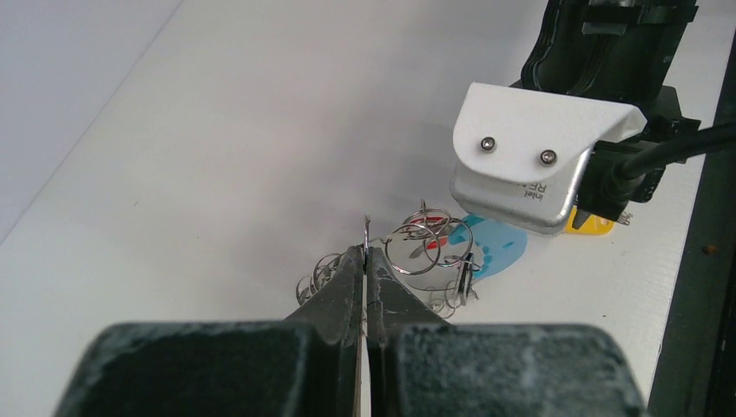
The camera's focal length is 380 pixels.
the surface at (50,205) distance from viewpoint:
48 cm
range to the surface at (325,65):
45 cm
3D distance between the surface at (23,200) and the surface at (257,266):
37 cm
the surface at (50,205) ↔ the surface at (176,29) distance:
30 cm
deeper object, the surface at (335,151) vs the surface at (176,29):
the surface at (176,29)
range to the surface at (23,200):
48 cm
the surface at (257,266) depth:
36 cm
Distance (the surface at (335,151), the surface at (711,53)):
35 cm
